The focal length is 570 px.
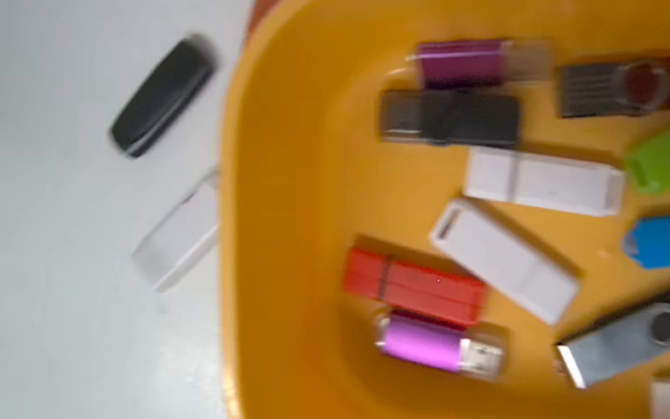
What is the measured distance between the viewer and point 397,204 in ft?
0.731

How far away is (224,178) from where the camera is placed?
173 mm

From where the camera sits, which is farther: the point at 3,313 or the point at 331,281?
the point at 3,313

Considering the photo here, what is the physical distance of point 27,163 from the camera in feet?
0.884

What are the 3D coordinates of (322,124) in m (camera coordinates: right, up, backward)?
(-0.003, 0.029, -0.218)

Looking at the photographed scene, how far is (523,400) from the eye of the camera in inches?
8.31

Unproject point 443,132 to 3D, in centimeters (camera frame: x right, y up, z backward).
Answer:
(4.1, 2.6, -20.8)

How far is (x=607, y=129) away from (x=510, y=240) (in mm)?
51

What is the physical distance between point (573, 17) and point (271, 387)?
14.6cm

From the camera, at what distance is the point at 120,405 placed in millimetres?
264

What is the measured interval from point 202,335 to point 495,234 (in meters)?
0.130

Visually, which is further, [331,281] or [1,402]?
[1,402]

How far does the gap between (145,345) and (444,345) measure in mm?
132

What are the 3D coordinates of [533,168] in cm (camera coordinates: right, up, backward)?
(7.2, 1.4, -20.0)

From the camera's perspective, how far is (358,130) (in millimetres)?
225

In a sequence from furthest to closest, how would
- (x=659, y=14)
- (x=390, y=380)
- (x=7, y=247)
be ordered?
(x=7, y=247) → (x=390, y=380) → (x=659, y=14)

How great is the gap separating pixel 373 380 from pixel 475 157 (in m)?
0.090

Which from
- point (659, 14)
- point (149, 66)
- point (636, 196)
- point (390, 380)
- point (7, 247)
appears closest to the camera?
point (659, 14)

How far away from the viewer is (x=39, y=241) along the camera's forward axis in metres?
0.270

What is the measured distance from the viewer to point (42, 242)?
0.886 feet

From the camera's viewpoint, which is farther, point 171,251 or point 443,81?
point 171,251

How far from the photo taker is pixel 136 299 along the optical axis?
0.259m

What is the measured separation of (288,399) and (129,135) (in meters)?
0.124
